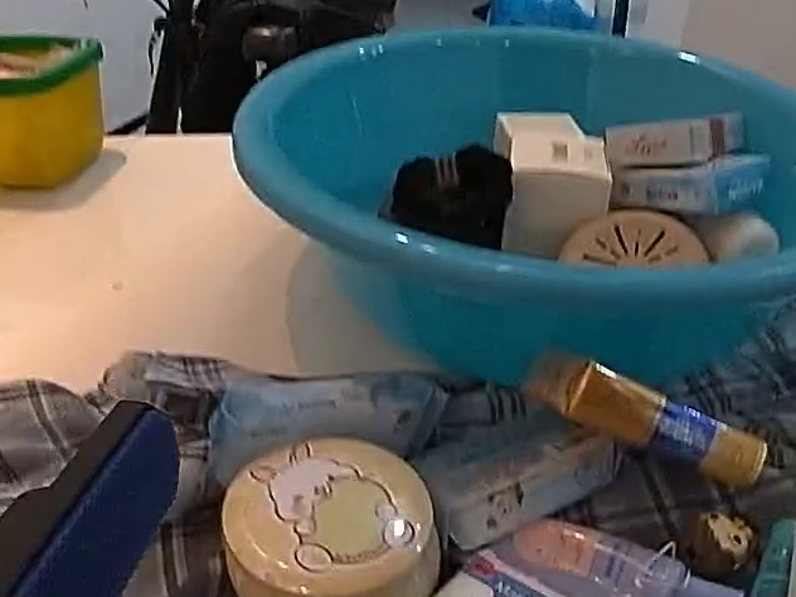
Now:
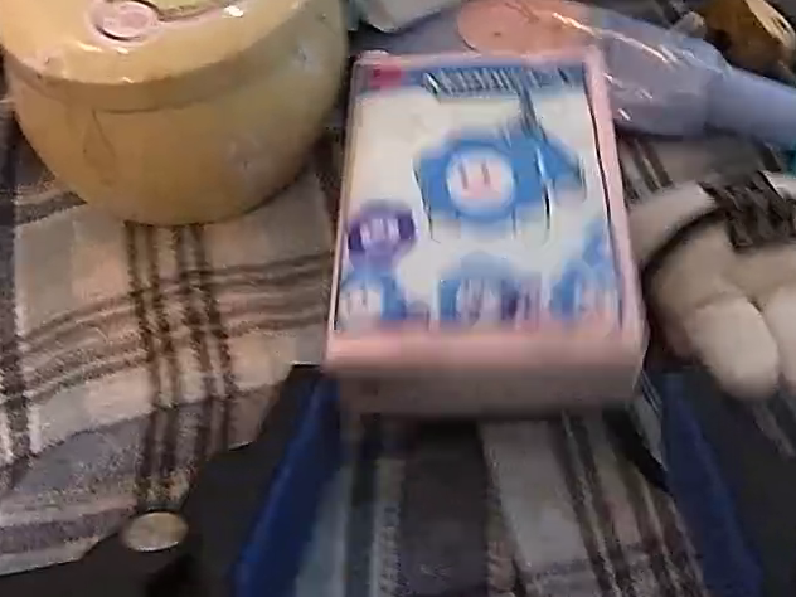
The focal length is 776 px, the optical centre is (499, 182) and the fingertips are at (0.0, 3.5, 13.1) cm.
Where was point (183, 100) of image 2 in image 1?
out of view
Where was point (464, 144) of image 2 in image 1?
out of view
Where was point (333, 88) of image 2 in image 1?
[429, 592]
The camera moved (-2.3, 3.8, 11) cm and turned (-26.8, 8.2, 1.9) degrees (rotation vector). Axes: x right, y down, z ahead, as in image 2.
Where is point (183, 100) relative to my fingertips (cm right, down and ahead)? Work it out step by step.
In image 1: out of view, so can't triangulate
Depth ~ 12.1 cm
Right of the camera ~ -5.3 cm
Down from the camera ~ -1.4 cm
Offset = (right, down, depth) - fingertips = (-5.3, -1.4, 12.1) - (0.0, 3.5, 13.1) = (-5.3, -4.9, -1.0) cm
Would closing now pinch that exact spot? no
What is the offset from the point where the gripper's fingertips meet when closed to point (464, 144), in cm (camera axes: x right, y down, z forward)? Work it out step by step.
In image 1: out of view, so can't triangulate
Depth ~ 13.9 cm
Right of the camera = (x - centre x) * depth / focal length = (464 - 499) * 13.9 / 776 = -0.6 cm
Down from the camera = (y - centre y) * depth / focal length = (144 - 182) * 13.9 / 776 = -0.7 cm
Offset = (right, down, depth) - fingertips = (-0.6, -0.7, 13.9) - (0.0, 3.5, 13.1) = (-0.6, -4.2, 0.8) cm
Would closing now pinch that exact spot? no
